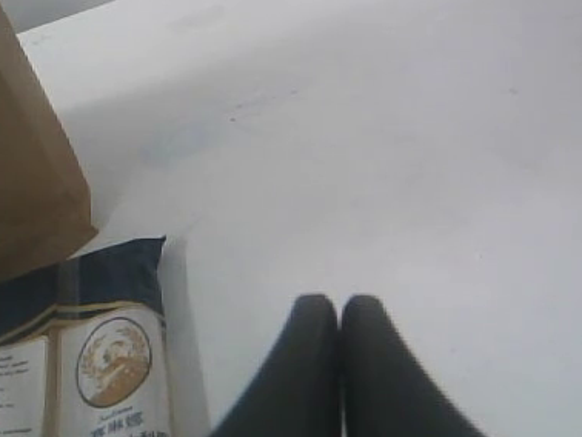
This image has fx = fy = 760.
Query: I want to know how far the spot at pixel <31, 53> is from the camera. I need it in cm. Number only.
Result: 63.5
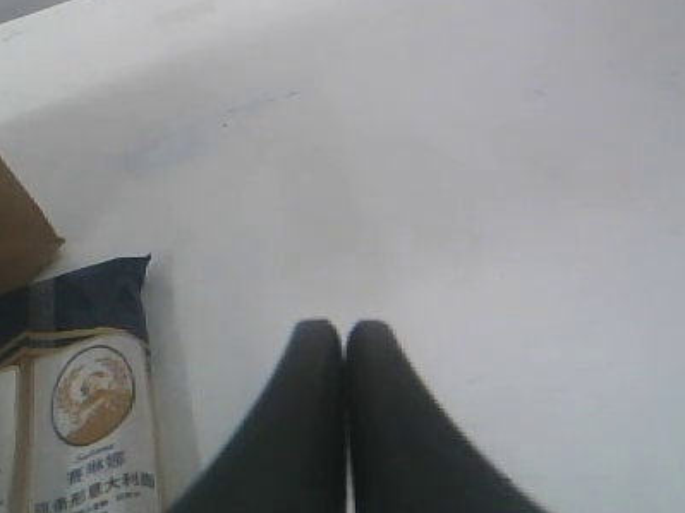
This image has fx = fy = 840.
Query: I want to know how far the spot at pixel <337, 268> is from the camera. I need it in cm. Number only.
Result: 36.7
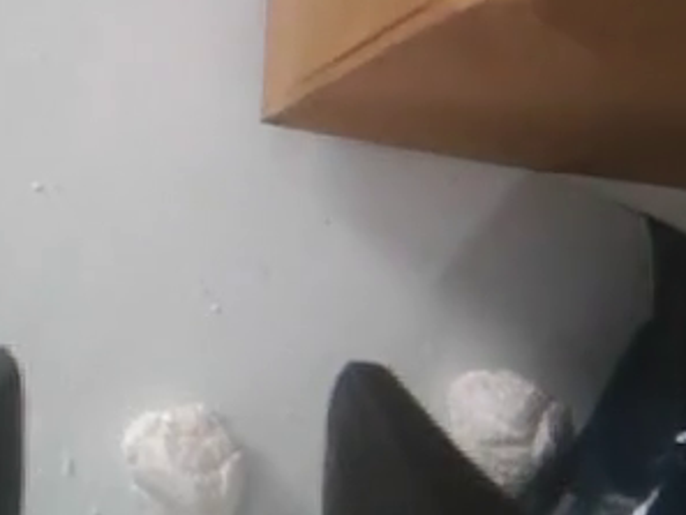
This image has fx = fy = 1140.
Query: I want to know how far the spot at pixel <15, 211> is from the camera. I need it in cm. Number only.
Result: 17.7
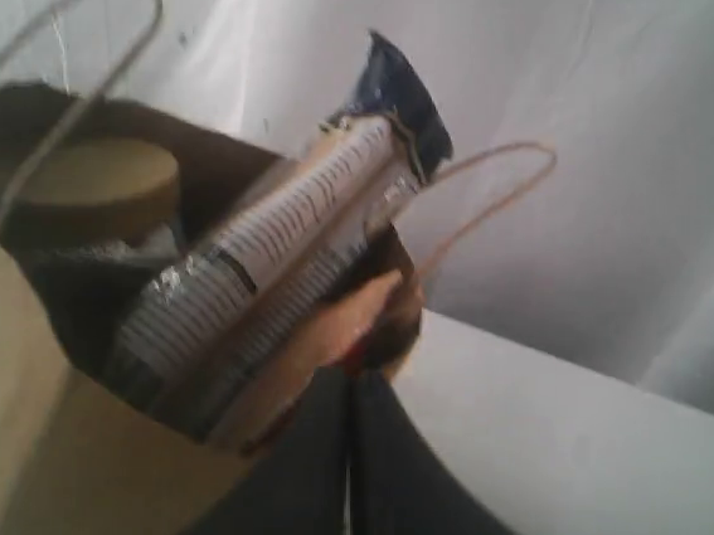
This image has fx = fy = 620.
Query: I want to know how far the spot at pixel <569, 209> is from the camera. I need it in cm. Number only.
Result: 57.9
